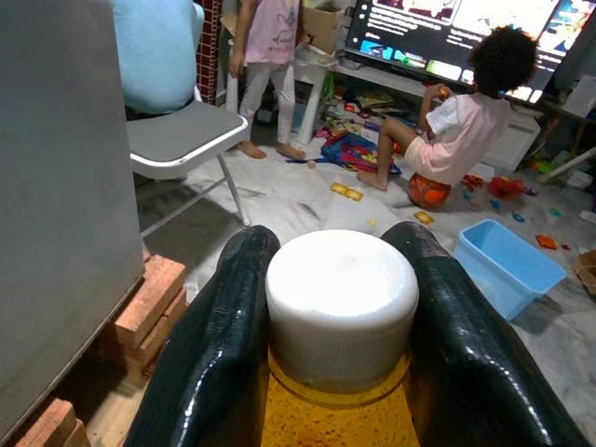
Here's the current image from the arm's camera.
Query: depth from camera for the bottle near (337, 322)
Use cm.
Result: Roughly 6.0 centimeters.
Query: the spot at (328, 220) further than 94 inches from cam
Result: Nope.
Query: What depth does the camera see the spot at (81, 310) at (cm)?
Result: Roughly 61.8 centimeters.
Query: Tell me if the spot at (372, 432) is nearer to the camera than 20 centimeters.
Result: Yep.
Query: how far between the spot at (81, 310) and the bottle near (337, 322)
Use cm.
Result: Roughly 67.9 centimeters.
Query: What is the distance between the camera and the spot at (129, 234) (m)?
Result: Roughly 0.710 meters.
